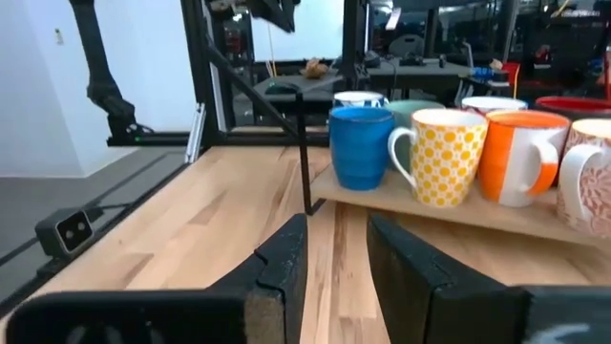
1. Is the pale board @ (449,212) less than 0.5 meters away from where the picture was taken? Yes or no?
Yes
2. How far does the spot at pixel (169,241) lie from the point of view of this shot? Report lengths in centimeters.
~41.0 centimeters
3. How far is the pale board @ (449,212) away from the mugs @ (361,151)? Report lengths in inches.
~5.1 inches
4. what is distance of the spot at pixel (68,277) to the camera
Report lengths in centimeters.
~34.8 centimeters
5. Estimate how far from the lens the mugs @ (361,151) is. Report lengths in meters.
~0.394 meters
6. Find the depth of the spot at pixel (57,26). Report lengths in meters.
~2.440 meters
